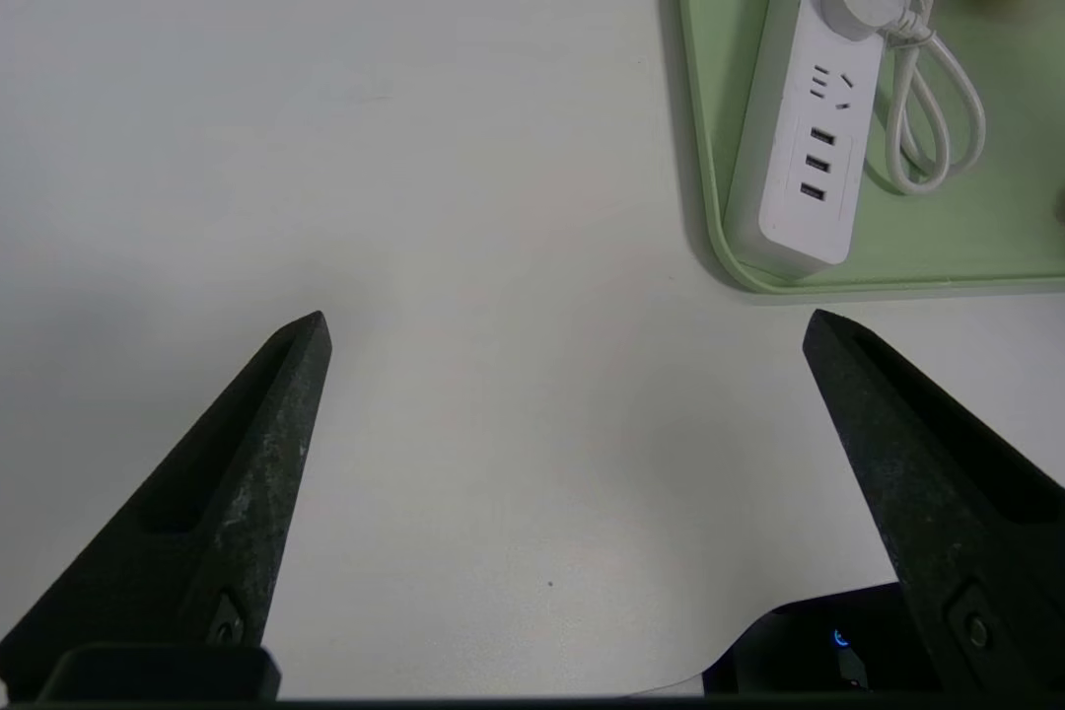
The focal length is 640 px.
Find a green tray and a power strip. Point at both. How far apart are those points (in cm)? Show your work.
Green tray: at (1052, 52), depth ~ 37.9 cm
Power strip: at (811, 105), depth ~ 29.3 cm
Difference in the image plane ~ 19.7 cm
Depth difference = 37.9 - 29.3 = 8.6 cm
Total distance = sqrt(difference in the image plane**2 + depth difference**2) = sqrt(19.7**2 + 8.6**2) = 21.5 cm
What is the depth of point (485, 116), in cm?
28.7
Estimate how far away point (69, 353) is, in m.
0.23
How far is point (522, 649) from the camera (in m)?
0.26
